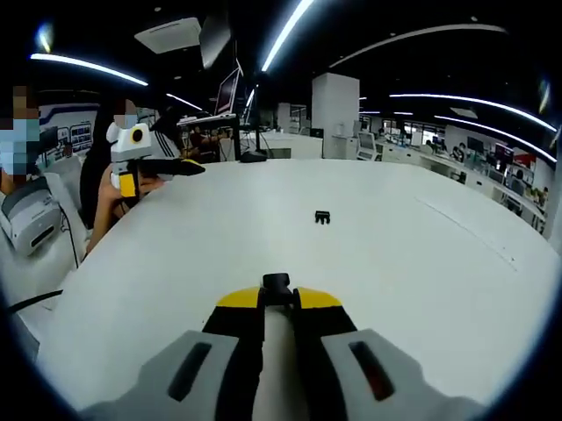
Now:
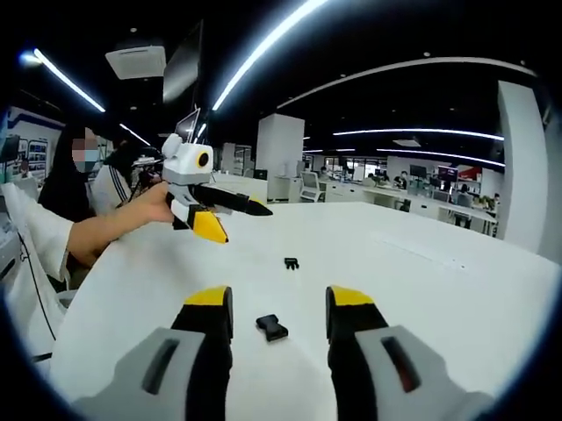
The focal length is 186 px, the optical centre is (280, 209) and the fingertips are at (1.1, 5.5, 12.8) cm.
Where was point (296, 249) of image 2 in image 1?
[330, 203]
